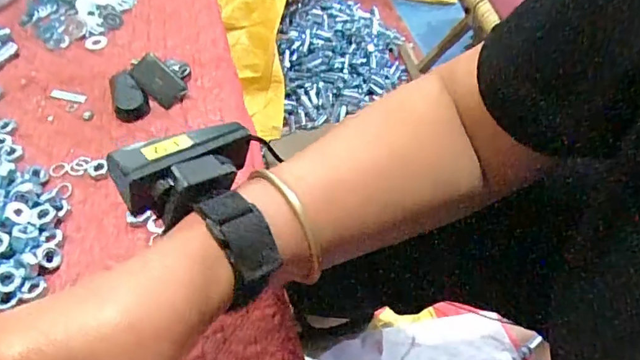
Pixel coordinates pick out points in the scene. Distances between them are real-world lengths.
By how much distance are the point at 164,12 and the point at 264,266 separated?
405 mm

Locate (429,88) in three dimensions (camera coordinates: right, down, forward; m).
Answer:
(0.068, -0.057, 0.305)

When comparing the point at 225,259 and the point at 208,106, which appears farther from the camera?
the point at 208,106

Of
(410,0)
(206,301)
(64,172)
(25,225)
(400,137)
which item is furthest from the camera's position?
(410,0)

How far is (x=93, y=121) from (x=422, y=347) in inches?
21.77

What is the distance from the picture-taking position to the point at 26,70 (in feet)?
1.507

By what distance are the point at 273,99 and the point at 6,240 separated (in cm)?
72.5

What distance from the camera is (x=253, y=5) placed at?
1.025m

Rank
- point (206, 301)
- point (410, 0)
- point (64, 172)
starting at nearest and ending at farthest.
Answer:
point (206, 301) → point (64, 172) → point (410, 0)

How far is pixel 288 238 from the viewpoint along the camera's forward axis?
0.243 m

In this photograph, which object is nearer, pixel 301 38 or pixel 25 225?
pixel 25 225

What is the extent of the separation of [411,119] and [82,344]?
0.208 metres

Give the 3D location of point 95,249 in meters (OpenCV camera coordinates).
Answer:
(-0.162, 0.050, 0.349)

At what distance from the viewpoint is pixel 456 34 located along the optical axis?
3.582 ft

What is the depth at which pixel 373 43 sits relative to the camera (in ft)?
3.799

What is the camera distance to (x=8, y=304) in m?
0.316

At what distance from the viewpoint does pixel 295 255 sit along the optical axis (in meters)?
0.244

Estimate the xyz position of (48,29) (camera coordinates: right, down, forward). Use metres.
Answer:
(-0.284, -0.157, 0.505)

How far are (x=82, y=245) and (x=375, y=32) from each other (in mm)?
987

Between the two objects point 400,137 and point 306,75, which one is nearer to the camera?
point 400,137

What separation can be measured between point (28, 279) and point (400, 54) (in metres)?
1.028

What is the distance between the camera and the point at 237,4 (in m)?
1.012

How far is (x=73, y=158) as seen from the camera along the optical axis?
0.405 meters
